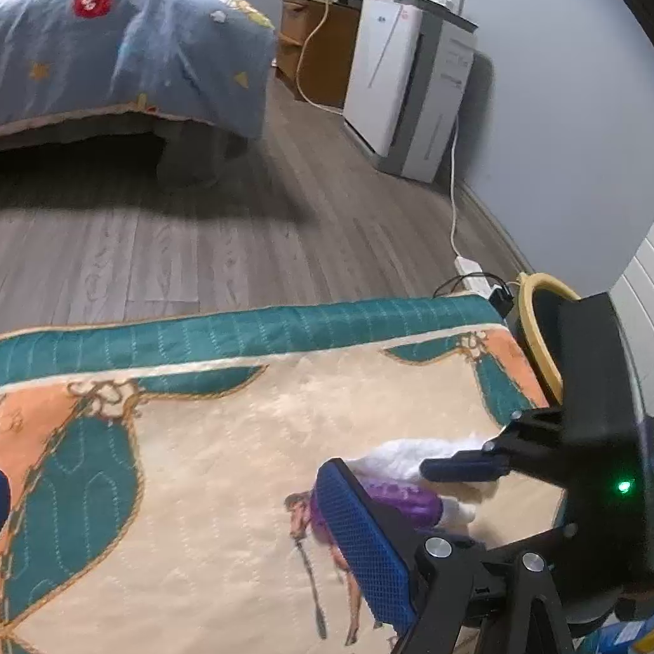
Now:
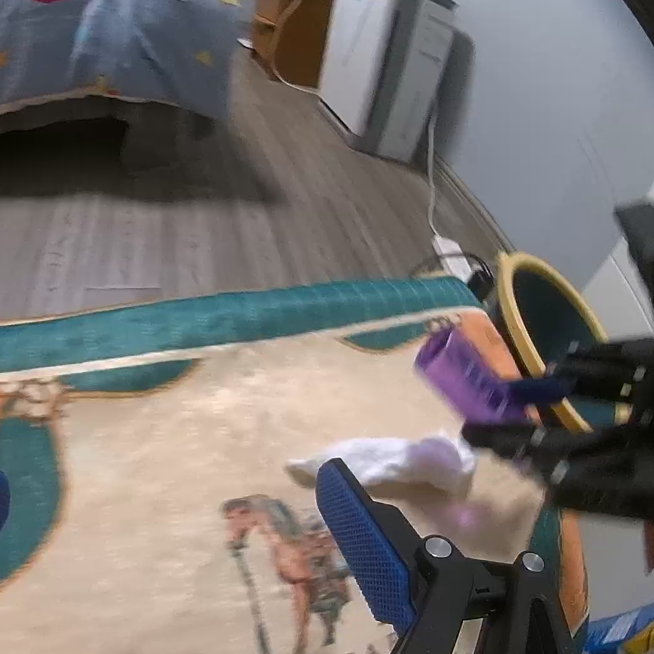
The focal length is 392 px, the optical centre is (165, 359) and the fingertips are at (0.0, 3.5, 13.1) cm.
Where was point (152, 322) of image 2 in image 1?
[218, 332]
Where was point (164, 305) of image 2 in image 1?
[227, 316]
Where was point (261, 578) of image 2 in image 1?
[320, 566]
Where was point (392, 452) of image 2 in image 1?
[431, 452]
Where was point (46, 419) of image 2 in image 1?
[120, 418]
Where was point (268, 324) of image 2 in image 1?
[320, 336]
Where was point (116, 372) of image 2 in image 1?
[187, 376]
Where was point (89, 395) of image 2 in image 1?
[162, 396]
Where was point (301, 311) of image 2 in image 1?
[349, 325]
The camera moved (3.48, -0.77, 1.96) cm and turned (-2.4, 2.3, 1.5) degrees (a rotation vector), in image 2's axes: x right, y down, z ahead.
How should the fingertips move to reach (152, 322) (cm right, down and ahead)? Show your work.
In image 1: (218, 332)
Lens distortion: small
With the camera's turn undone = (218, 332) rotated by (2.4, -2.3, -1.5) degrees = (201, 314)
Parallax in x = 201 - 152 = 49 px
Pixels from centre = 201 - 165 = 36 px
Depth = (focal length × move right - pixels from centre × move ahead) / parallax = (392 × 3.48 - 36 × 1.96) / 49 = (1364.16 - 70.56) / 49 = 1293.6 / 49 = 26.4 cm
Right of the camera = (x - centre x) × depth / focal length = (152 - 165) × 26.4 / 392 = -0.9 cm
Down from the camera = (y - centre y) × depth / focal length = (322 - 359) × 26.4 / 392 = -2.5 cm
From the fingertips = (right, down, depth) - fingertips = (-0.9, -2.5, 26.4) - (0.0, 3.5, 13.1) = (-0.9, -6.0, 13.3) cm
Between the fingers? no
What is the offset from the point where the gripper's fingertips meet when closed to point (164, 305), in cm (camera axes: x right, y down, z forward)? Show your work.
In image 1: (227, 316)
Lens distortion: small
With the camera's turn undone = (227, 316) rotated by (2.4, -2.3, -1.5) degrees = (210, 298)
Parallax in x = 210 - 164 = 46 px
Pixels from centre = 210 - 165 = 45 px
Depth = (focal length × move right - pixels from centre × move ahead) / parallax = (392 × 3.48 - 45 × 1.96) / 46 = (1364.16 - 88.2) / 46 = 1275.96 / 46 = 27.7 cm
Right of the camera = (x - centre x) × depth / focal length = (164 - 165) × 27.7 / 392 = -0.1 cm
Down from the camera = (y - centre y) × depth / focal length = (305 - 359) × 27.7 / 392 = -3.8 cm
From the fingertips = (right, down, depth) - fingertips = (-0.1, -3.8, 27.7) - (0.0, 3.5, 13.1) = (-0.1, -7.3, 14.6) cm
Between the fingers? no
